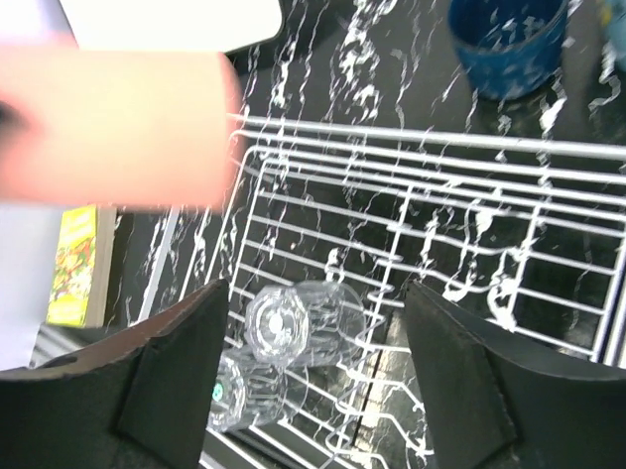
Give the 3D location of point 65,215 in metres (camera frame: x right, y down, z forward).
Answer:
(-0.440, -0.033, 0.691)

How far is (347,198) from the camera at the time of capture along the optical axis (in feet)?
1.419

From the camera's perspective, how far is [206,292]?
12.9 cm

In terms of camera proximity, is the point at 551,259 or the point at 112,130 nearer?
the point at 112,130

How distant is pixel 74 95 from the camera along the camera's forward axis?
157mm

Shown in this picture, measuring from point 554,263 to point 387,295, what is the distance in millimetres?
149

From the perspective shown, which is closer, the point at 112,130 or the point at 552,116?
the point at 112,130

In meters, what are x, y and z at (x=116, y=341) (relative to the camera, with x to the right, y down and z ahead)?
(-0.045, 0.025, 0.088)

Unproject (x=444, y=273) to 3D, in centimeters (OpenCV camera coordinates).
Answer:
(12.4, 3.6, 36.3)

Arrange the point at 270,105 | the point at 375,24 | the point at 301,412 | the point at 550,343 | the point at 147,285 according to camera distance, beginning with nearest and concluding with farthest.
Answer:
the point at 550,343 < the point at 301,412 < the point at 375,24 < the point at 270,105 < the point at 147,285

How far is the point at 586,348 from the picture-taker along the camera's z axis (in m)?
0.296

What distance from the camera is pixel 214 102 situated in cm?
17.8

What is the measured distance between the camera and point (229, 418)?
330 mm

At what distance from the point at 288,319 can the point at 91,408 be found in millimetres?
256

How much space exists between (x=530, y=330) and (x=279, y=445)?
0.282 metres

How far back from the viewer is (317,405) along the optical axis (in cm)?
40.3

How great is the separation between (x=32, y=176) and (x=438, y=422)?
0.572ft

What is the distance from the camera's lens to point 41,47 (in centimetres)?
16.1

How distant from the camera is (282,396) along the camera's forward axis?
0.370 m

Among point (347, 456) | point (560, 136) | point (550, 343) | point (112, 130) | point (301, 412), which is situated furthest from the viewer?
point (301, 412)

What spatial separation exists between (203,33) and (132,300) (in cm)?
40.7

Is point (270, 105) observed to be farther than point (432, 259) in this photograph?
Yes

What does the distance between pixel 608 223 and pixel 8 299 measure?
85.6cm
